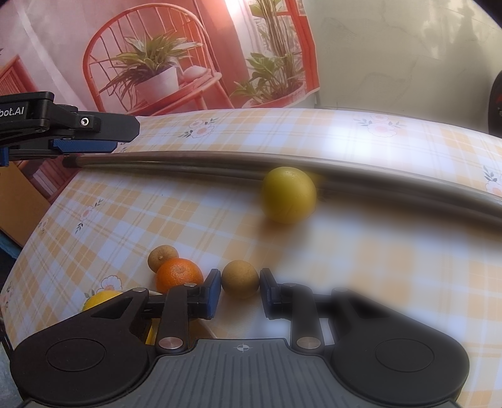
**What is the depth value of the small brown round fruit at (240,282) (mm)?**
133

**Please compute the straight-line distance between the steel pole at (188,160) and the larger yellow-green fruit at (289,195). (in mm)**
144

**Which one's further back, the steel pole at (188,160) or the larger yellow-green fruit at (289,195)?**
steel pole

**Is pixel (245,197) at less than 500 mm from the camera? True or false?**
true

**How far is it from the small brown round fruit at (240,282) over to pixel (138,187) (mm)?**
239

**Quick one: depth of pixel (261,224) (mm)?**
207

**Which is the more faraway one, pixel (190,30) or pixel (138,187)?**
pixel (190,30)

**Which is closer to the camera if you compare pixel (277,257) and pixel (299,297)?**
pixel (299,297)

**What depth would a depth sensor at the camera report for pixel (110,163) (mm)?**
362

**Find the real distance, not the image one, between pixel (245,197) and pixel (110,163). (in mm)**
278

